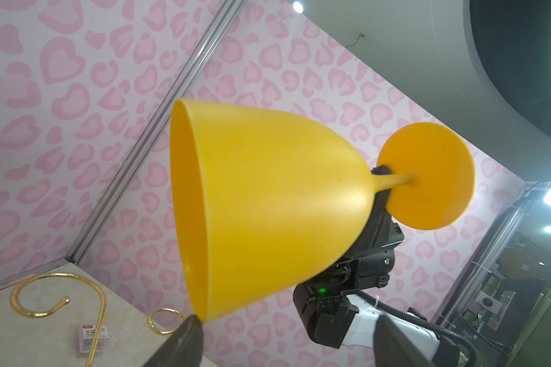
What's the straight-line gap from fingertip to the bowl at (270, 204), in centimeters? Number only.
4.7
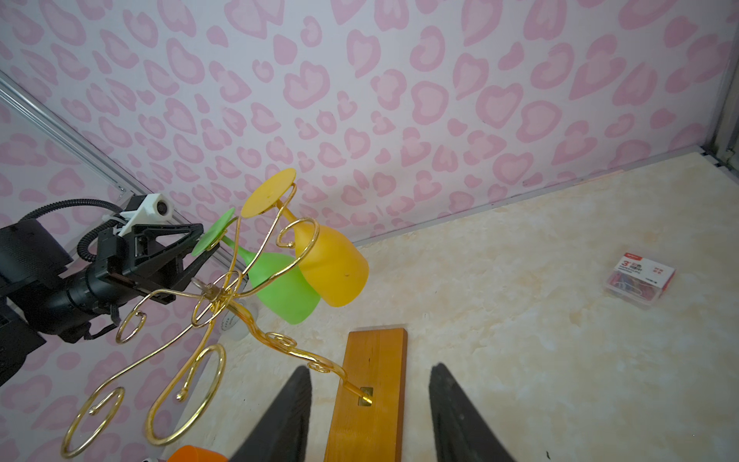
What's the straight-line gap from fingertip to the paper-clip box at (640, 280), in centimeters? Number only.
42.7
